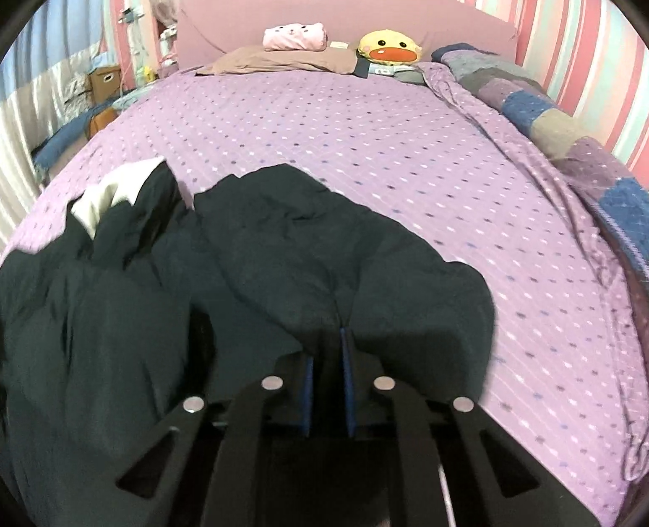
Which one is closer to the lens, the point at (281,321) or the yellow duck plush, in this image?
=> the point at (281,321)
